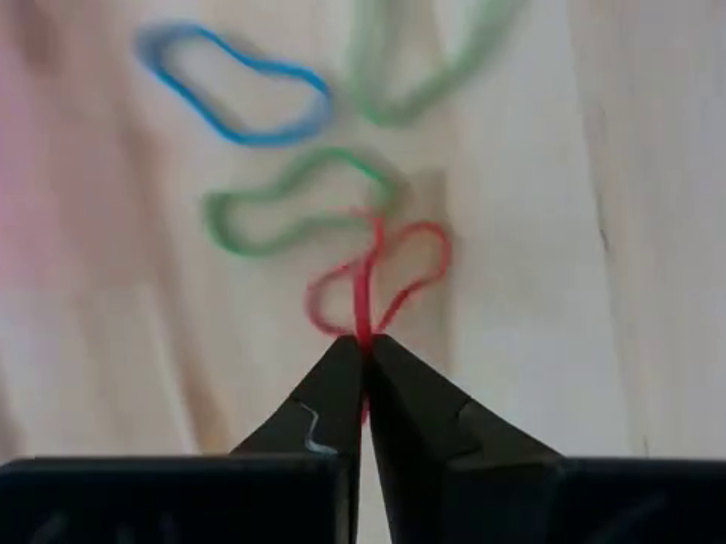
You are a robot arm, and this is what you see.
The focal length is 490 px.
Of the spot at (295, 404) and the spot at (342, 269), which is a longer way from the camera?
Answer:
The spot at (342, 269).
So how far is the spot at (545, 306) from the spot at (342, 269)?
Answer:
About 77 mm.
distance from camera to the spot at (619, 23)?
Answer:
About 171 mm.
Estimate the true distance between the spot at (619, 23) and the spot at (549, 83).
Answer:
About 28 mm.
what depth is the spot at (203, 79) at
Answer:
About 183 mm.
The spot at (545, 306) is how far from the camera?
Answer:
About 186 mm.
How distant is the spot at (295, 404) from the spot at (354, 176)?
Answer:
About 126 mm.
